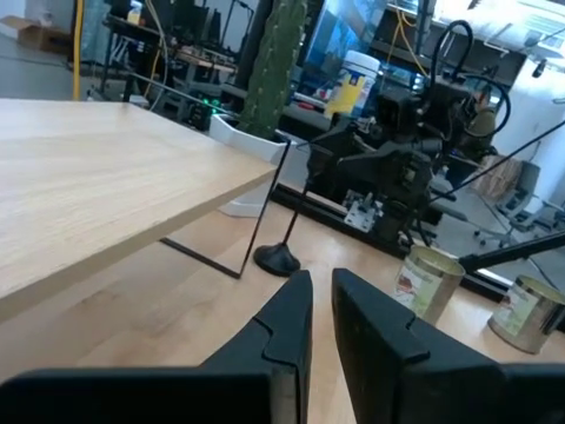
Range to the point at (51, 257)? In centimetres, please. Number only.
15.0
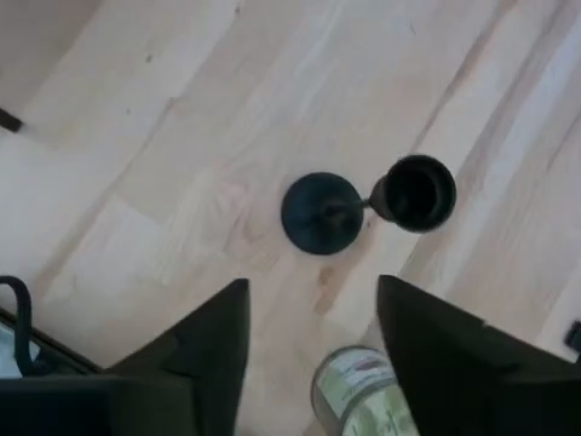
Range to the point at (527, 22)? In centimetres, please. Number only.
37.0
